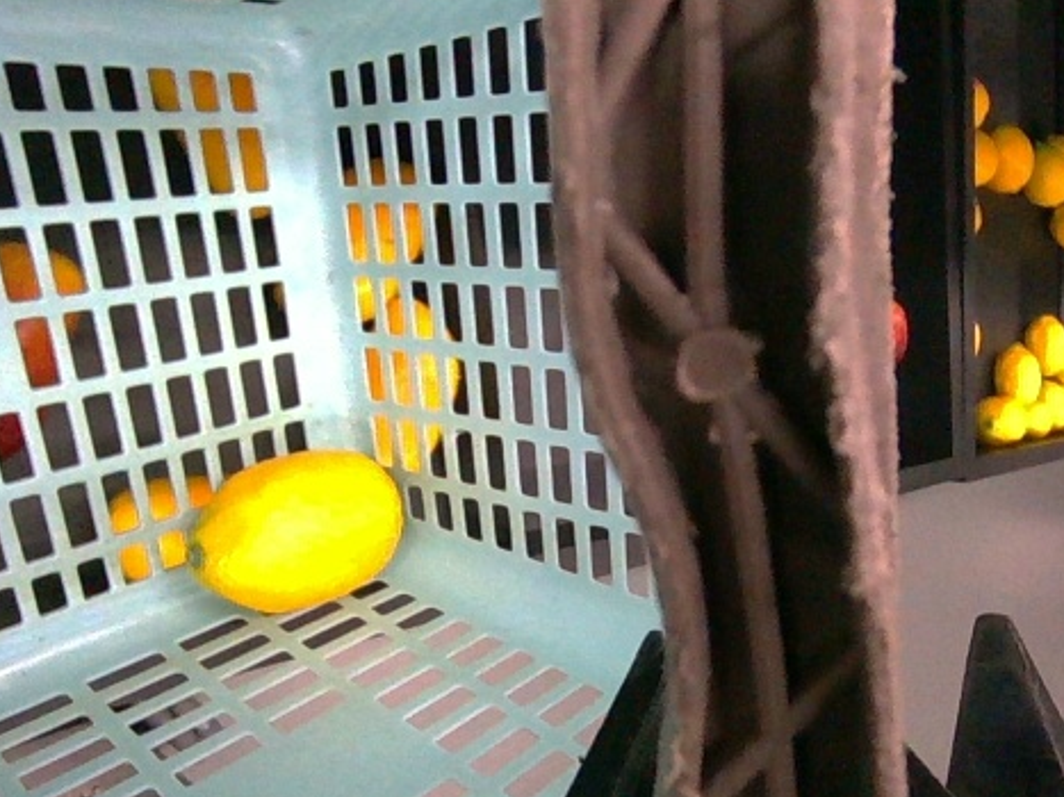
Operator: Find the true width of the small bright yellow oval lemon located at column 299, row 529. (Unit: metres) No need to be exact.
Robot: 0.07m
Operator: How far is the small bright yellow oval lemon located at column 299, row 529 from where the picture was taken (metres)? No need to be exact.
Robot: 0.31m
